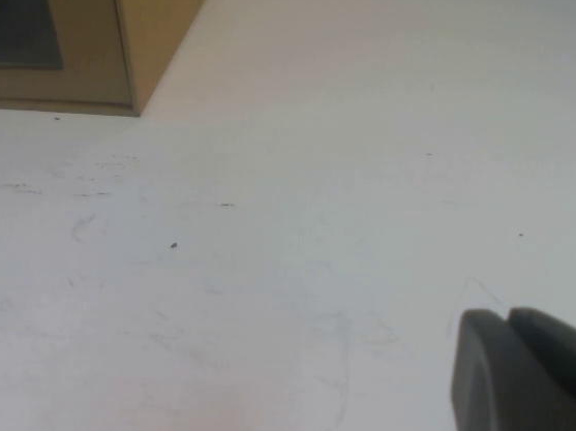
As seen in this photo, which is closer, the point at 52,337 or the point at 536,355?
the point at 536,355

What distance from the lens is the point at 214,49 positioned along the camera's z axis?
1.867 feet

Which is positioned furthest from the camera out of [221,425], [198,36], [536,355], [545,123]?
[198,36]

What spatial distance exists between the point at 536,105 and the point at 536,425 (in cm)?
45.4

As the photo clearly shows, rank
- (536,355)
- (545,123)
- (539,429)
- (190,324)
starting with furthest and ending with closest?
1. (545,123)
2. (190,324)
3. (536,355)
4. (539,429)

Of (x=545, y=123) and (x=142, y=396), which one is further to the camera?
(x=545, y=123)

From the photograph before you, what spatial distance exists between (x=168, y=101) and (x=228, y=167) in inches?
4.22

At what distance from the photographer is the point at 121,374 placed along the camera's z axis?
28.2cm

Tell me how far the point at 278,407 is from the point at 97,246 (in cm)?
14.9

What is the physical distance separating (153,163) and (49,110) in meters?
0.113

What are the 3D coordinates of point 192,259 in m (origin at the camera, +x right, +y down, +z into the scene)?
(-0.053, 0.025, 0.344)

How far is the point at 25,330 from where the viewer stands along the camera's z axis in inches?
11.88

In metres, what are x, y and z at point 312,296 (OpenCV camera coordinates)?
(0.013, 0.042, 0.323)

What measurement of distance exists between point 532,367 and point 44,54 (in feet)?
1.405

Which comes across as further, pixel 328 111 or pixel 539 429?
pixel 328 111

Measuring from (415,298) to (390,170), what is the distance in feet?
0.387

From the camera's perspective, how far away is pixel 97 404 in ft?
0.881

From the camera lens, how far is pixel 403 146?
17.28 inches

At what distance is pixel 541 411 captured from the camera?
0.076 metres

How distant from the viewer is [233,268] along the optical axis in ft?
1.111

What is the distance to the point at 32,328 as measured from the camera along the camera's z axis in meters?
0.303

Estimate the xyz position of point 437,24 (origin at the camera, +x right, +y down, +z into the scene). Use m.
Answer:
(0.143, -0.183, 0.613)

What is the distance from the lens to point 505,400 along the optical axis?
0.262 feet
